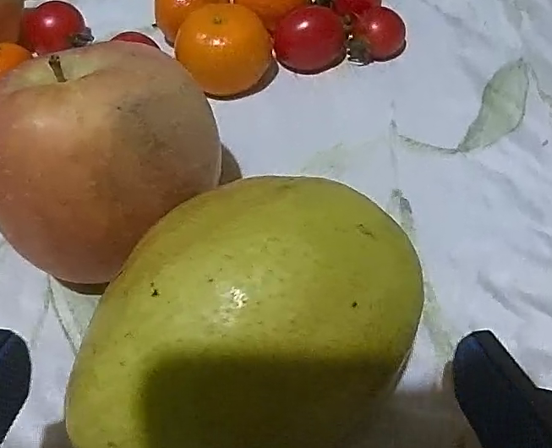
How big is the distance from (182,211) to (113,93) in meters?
0.04

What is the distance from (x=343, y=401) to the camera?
9.5 cm

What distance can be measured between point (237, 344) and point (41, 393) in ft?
0.27

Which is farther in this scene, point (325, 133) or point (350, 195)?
point (325, 133)

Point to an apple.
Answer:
[90, 163]

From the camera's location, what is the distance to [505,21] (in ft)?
0.84

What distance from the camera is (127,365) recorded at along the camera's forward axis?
90mm

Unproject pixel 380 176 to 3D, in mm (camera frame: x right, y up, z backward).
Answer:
(38, 17, -185)

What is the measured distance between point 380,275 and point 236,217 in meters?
0.03

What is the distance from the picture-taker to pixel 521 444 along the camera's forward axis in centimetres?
7.8

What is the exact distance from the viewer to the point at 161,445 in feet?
0.30

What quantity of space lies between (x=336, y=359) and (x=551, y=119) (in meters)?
0.17

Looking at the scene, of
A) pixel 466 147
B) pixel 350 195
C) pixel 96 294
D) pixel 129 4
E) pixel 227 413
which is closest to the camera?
pixel 227 413

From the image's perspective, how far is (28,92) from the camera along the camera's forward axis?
0.12 meters

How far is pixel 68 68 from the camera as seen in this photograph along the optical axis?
130mm

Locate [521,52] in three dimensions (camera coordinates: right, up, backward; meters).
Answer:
(0.127, 0.085, -0.235)

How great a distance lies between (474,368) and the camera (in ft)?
0.33

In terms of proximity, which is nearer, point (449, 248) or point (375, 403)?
point (375, 403)

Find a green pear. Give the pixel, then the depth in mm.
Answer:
(251, 332), 88 mm
